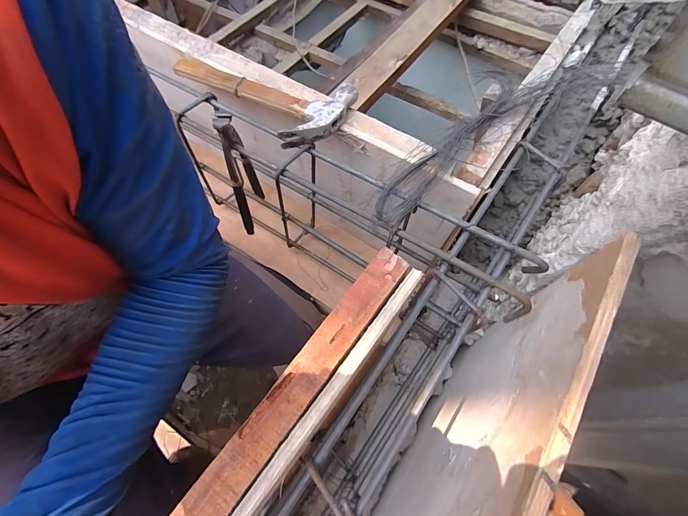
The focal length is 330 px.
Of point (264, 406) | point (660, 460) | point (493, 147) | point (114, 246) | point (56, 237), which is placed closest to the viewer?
point (56, 237)

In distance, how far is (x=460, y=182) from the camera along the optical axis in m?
0.42

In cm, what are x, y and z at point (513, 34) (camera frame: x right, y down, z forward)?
(77.7, -102.3, 153.6)

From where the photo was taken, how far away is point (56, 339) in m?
0.29

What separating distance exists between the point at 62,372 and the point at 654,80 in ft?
1.98

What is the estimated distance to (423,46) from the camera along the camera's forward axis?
125.9 cm

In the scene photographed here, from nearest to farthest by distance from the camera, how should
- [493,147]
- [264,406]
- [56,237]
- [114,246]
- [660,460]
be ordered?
[56,237]
[114,246]
[264,406]
[660,460]
[493,147]

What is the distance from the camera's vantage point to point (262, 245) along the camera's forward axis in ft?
2.20

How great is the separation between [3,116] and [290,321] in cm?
46.0

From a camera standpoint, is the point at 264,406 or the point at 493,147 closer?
the point at 264,406

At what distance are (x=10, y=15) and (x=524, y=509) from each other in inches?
13.49

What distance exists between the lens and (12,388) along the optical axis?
0.998 feet

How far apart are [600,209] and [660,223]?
9.8cm

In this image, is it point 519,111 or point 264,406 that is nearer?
point 264,406

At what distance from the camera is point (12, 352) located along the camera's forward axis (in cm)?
25.6

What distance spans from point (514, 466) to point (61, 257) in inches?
12.84

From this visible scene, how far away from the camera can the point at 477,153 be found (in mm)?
433

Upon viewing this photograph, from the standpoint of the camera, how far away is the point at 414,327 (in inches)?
23.33

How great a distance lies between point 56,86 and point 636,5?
0.86 metres

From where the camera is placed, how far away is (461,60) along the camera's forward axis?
1.69m

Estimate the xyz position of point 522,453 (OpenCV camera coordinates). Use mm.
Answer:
(125, 137, 235)

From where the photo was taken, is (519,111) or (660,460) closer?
(660,460)

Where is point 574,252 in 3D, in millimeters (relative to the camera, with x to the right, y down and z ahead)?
(257, -7, 373)
